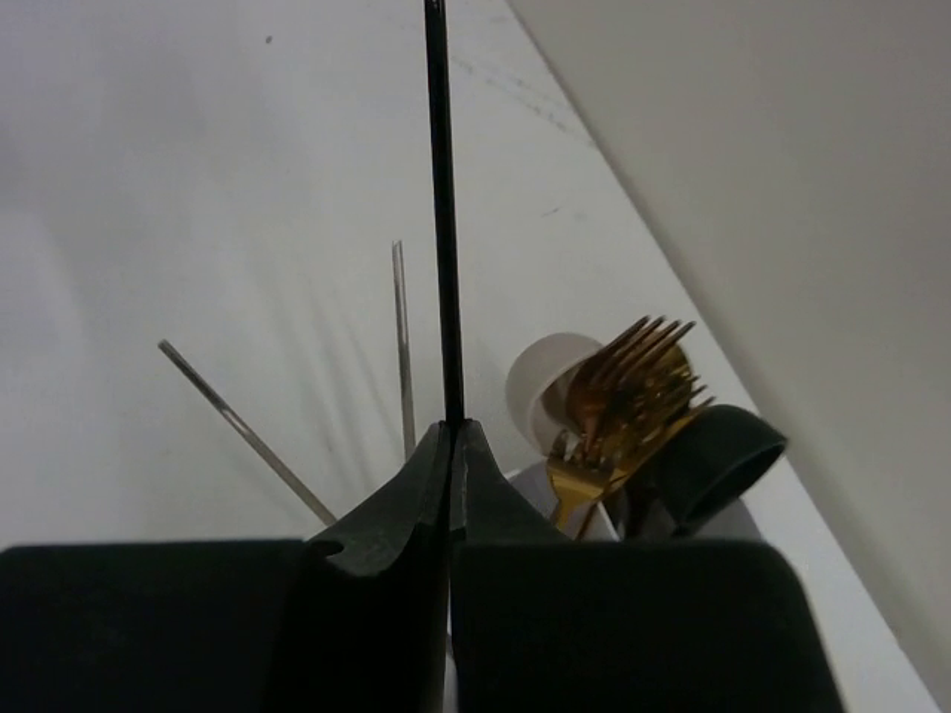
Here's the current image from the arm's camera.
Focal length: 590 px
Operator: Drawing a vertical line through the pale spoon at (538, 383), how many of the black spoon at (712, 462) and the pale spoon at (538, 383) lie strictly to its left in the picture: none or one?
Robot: None
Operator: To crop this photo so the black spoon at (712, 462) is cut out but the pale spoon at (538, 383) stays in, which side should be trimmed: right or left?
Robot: Right
